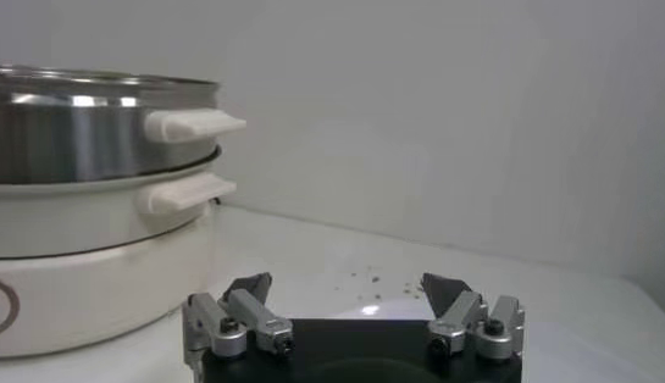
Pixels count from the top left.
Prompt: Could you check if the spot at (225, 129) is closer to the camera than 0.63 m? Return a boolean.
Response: true

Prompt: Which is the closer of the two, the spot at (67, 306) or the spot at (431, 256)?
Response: spot at (67, 306)

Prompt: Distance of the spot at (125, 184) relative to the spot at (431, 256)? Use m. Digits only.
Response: 0.422

